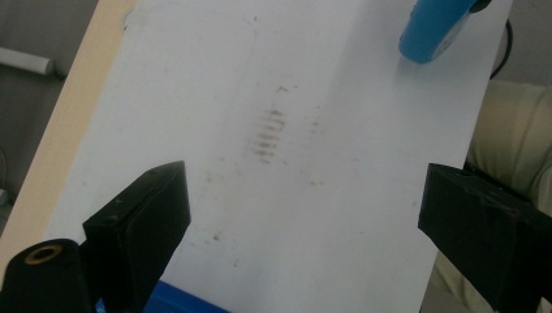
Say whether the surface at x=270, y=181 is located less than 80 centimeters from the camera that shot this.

yep

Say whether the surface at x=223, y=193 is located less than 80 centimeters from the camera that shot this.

yep

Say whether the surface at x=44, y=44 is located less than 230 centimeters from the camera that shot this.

yep

